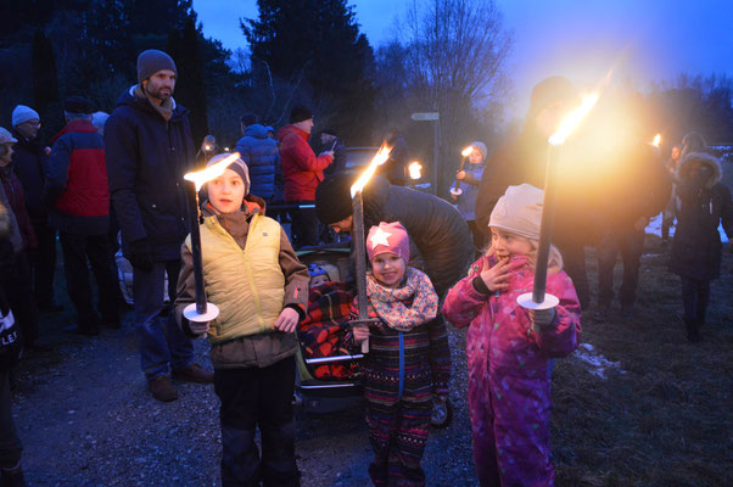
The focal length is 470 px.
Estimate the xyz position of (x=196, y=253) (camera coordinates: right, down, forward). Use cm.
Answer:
(-56, 3, 156)

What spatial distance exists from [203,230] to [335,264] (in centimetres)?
141

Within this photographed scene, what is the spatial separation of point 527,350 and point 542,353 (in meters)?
0.07

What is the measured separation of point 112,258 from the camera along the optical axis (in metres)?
5.70

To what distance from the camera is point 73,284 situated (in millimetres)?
5164

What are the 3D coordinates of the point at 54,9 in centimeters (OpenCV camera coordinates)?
(-1814, -1361, 2755)

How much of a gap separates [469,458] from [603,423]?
1.11m

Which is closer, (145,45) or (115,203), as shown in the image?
(115,203)

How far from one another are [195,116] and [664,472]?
1920 cm

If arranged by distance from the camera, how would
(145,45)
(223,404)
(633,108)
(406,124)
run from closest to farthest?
1. (223,404)
2. (633,108)
3. (145,45)
4. (406,124)

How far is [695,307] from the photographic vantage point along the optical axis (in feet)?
16.0

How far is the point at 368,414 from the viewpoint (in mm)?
2637

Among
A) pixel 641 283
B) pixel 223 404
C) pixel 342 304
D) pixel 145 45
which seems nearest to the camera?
pixel 223 404

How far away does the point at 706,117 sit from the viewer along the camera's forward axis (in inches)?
1554

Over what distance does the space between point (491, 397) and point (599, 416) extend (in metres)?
1.85

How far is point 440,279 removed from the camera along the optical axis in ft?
11.4

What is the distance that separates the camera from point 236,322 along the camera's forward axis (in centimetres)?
242

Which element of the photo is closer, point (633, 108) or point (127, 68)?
point (633, 108)

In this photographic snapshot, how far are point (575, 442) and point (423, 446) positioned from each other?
1318 mm

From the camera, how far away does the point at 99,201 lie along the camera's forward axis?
516 centimetres

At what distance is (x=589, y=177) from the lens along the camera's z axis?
4281 millimetres

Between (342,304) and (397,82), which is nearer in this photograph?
(342,304)

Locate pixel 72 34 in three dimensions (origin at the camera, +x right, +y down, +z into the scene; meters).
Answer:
(-16.19, -11.49, 26.11)
